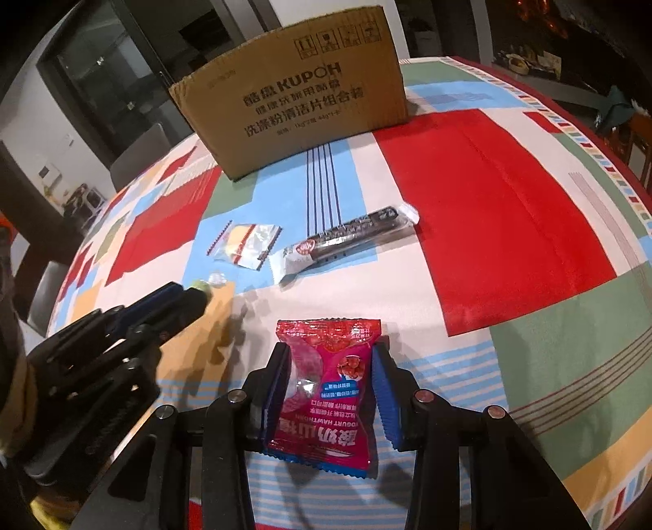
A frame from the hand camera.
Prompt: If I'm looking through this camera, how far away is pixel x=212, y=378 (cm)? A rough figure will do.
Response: Somewhere near 16cm.

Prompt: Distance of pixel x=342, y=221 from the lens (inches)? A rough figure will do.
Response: Depth: 7in.

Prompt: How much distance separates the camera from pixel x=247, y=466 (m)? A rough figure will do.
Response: 0.12m, roughly.

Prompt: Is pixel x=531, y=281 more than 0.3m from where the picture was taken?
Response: no

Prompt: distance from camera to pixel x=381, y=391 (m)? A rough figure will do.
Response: Estimated at 0.09m.

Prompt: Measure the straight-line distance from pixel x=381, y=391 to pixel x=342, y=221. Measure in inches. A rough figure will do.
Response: Just about 5in.

